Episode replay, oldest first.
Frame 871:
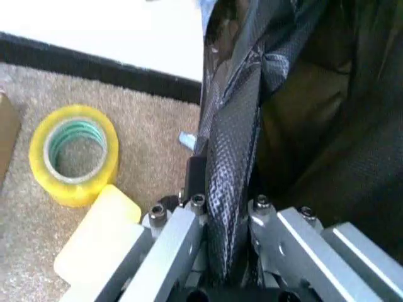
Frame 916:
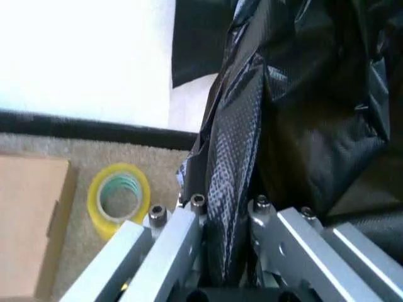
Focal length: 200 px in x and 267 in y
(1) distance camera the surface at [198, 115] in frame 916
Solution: 49.0 centimetres
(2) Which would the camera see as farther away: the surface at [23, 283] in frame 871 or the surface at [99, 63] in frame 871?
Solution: The surface at [99, 63] in frame 871
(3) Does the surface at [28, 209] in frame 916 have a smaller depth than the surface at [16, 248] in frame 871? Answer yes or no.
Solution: No
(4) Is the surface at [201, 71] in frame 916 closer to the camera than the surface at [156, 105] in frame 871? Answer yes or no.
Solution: Yes
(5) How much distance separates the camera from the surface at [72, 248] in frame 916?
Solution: 37.8 centimetres
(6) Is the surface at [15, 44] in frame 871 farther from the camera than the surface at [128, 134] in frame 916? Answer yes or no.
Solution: No
